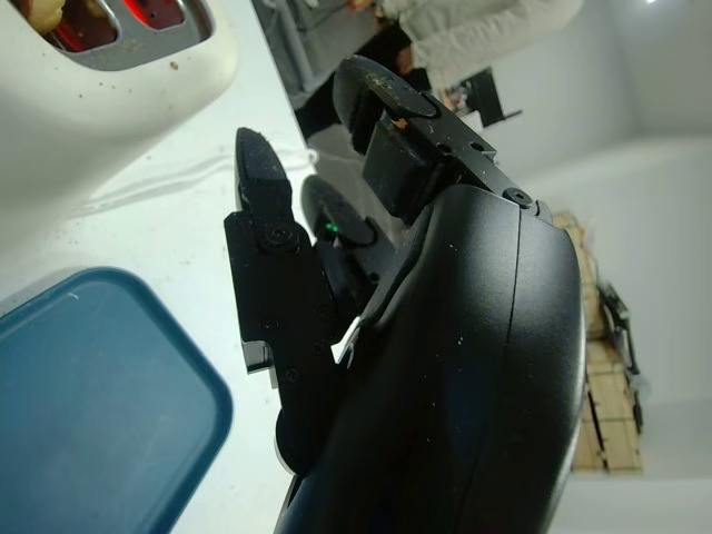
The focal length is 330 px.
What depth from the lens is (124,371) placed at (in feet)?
0.738

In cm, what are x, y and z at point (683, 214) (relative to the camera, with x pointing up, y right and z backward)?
(37.0, 266.0, -255.1)

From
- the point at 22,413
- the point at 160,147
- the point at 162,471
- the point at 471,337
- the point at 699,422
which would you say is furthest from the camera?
the point at 699,422

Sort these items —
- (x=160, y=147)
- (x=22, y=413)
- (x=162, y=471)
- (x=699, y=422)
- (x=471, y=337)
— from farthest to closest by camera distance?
(x=699, y=422), (x=160, y=147), (x=162, y=471), (x=22, y=413), (x=471, y=337)

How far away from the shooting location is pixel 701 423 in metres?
2.530

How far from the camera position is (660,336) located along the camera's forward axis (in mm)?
2635

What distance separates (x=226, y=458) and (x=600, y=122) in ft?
12.143

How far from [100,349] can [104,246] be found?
0.073 m

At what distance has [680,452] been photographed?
2515mm

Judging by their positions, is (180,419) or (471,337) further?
(180,419)

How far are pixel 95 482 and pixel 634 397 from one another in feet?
11.775

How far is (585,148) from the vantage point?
2900mm

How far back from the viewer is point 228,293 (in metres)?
0.327

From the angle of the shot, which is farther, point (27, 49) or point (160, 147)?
point (160, 147)

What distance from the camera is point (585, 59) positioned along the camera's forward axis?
2810 mm

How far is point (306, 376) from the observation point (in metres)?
0.070

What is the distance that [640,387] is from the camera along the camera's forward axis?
268.4cm

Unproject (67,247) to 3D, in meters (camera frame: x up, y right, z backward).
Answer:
(0.009, -0.182, -0.217)

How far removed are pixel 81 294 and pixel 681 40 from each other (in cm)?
400.0

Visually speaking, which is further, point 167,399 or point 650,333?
point 650,333

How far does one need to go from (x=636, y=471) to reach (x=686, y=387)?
0.787 metres

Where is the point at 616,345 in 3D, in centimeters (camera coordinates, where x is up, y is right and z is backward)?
(-66.3, 215.1, -260.7)

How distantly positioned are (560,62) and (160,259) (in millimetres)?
3712
